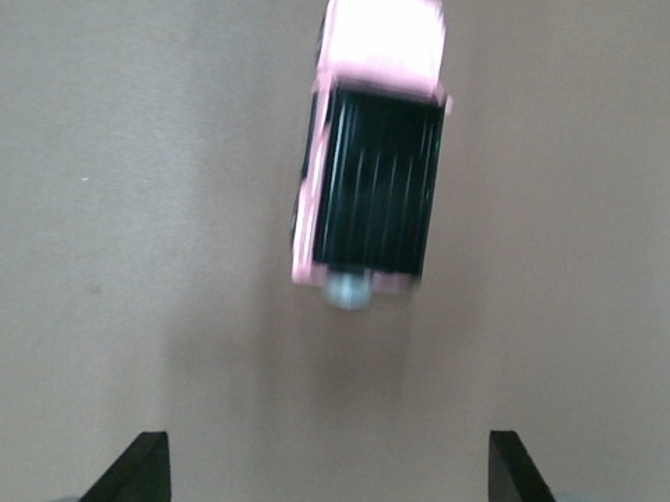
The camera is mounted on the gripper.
What's the z-distance of the jeep seen at [371, 162] from the camera, in centimetres? A rough figure will do. Return JSON.
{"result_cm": 18}
what depth is the point at [648, 198] at
Give it in centimetres. A rough figure will do. Return JSON.
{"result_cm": 26}
At what distance from the camera does the point at [492, 294] appear, in centimetres? A rough figure will do. Return JSON.
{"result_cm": 25}
distance camera the point at [550, 69]
Give it in centimetres. A rough figure will do. Return JSON.
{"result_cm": 25}
Tell me how far into the scene the point at [595, 156] sits, measured from the camera. Give it in centimetres. A rough figure will do. Return JSON.
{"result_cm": 25}
how far is the jeep seen at [371, 162] from the point at [550, 69] in real life
Give it in centimetres. A rough figure will do. Return JSON.
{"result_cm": 12}
what's the real distance the point at [648, 198] to the point at [117, 449]
Give it in centimetres. A rough figure will do. Return JSON.
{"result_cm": 27}
